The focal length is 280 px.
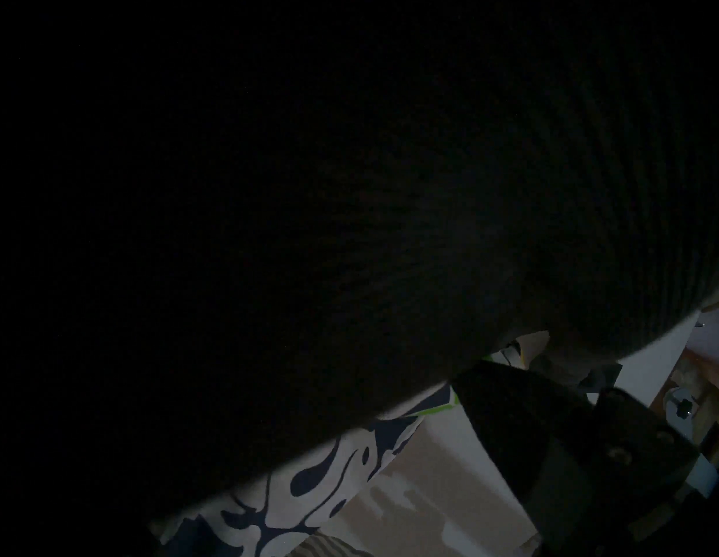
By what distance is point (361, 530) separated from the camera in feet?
2.077

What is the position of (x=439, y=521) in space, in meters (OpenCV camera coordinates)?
(0.170, 0.517, 0.524)

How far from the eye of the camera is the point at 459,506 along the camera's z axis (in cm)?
50.9

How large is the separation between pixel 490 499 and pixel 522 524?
0.256ft

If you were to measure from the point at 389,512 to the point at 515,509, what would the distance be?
296 millimetres

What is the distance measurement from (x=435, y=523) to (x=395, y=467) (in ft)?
0.488

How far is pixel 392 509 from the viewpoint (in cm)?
59.6

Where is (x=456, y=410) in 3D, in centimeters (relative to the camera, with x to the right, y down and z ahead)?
(19.9, 27.3, 56.1)

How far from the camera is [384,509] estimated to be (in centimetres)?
60.9

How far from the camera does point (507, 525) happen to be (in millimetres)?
441

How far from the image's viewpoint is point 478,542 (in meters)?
0.462

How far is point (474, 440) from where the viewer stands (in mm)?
523

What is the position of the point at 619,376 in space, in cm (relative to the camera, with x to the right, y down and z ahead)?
(42.8, 16.2, 39.0)

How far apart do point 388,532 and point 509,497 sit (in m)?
0.313

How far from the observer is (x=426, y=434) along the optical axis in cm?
58.7

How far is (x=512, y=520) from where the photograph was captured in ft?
1.437

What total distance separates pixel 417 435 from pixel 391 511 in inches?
8.16

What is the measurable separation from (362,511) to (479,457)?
1.166 ft
